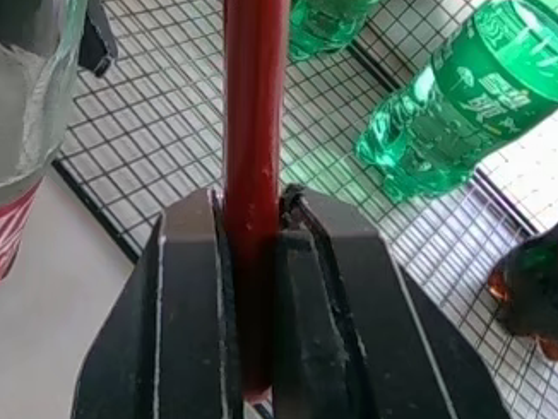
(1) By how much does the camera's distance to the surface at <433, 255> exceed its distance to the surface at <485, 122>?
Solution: 5.0 centimetres
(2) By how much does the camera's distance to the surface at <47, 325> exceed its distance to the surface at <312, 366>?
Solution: 14.8 centimetres
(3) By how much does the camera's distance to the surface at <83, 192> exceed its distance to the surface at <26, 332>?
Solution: 4.1 centimetres
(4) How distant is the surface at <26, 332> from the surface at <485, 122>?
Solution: 22.4 centimetres
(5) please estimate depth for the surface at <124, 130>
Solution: 28.1 centimetres
